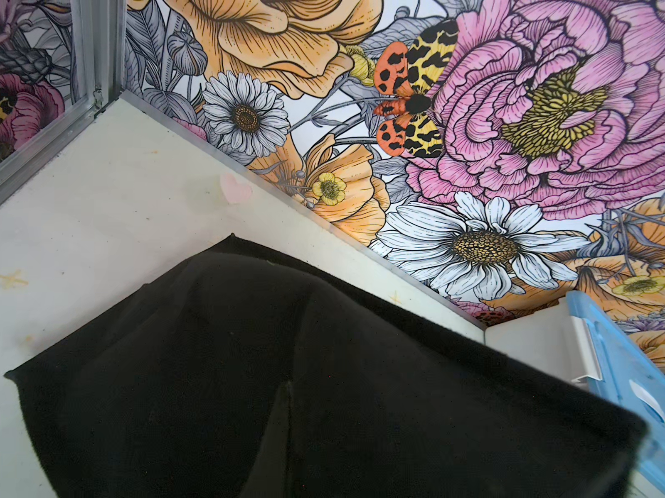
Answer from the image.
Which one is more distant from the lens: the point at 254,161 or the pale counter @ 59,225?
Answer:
the point at 254,161
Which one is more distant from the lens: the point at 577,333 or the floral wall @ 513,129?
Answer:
the point at 577,333
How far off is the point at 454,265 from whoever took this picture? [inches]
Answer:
23.0 in
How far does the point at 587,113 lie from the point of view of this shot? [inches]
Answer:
13.5 in
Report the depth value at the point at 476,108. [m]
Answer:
0.352 m
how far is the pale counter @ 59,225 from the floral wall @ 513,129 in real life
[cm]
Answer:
52.2 cm
